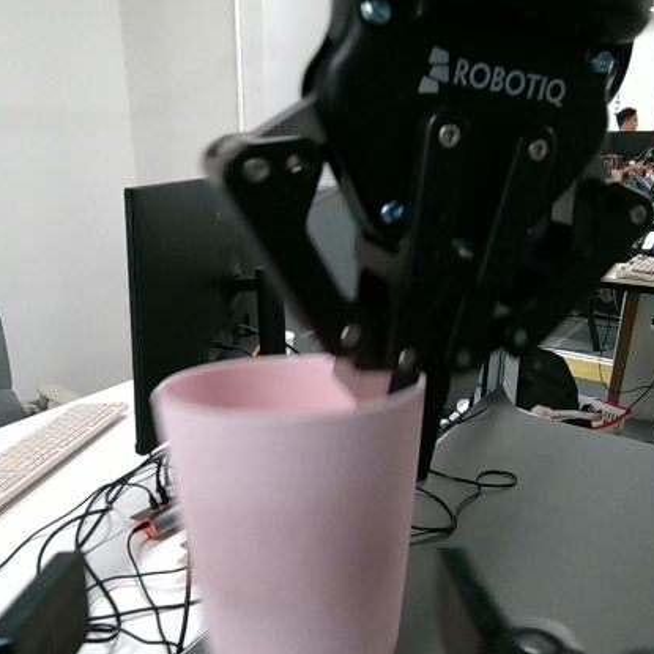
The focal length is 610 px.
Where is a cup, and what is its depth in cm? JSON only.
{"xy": [290, 542], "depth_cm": 15.8}
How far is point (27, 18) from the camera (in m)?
2.115
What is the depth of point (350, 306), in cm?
17.1
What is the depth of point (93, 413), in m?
1.210
